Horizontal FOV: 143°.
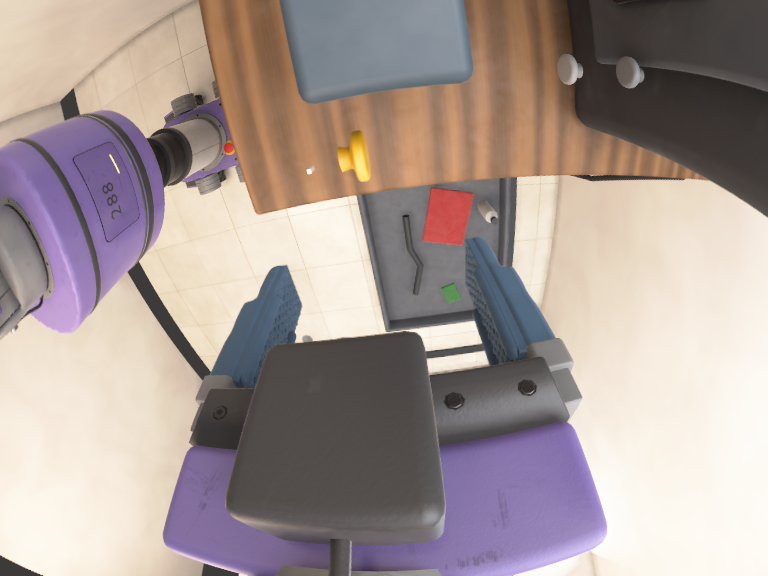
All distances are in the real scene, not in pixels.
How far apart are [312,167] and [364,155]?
0.168 feet

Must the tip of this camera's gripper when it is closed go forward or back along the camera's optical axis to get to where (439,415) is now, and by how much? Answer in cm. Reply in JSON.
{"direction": "back", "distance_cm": 9.5}

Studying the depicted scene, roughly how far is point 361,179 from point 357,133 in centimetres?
4.5

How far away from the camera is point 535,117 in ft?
1.131

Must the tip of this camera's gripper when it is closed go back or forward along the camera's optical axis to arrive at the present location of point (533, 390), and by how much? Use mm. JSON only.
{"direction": "back", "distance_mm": 95}

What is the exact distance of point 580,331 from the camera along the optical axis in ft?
4.057

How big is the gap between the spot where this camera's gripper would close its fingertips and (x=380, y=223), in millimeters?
1260

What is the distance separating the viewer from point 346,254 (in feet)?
4.923

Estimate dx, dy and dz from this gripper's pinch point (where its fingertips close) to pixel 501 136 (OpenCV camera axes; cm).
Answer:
(16.4, -20.0, 20.8)

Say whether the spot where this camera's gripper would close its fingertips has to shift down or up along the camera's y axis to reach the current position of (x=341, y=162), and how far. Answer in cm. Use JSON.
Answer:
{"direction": "up", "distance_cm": 11.2}

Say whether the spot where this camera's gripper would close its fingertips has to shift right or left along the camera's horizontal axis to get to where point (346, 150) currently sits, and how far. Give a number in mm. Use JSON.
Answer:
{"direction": "left", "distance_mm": 33}

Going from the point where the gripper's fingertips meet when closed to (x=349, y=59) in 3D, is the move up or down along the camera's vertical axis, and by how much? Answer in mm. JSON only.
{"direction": "up", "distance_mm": 124}

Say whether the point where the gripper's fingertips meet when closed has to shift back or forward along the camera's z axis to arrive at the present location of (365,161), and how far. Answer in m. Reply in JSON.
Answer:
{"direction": "forward", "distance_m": 0.107}

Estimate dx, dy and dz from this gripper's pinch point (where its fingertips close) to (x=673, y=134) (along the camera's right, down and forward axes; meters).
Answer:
(0.267, -0.132, 0.008)

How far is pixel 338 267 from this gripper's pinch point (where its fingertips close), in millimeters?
1409

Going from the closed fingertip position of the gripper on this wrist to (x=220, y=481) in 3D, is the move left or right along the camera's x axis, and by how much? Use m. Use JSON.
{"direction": "left", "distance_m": 0.034}

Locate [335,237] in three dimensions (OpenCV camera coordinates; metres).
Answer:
(-0.231, -0.241, 1.444)

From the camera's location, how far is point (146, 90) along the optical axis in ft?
3.052

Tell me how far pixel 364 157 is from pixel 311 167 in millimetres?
51

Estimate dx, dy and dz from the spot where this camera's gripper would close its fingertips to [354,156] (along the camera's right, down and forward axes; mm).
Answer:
(-24, -111, 102)
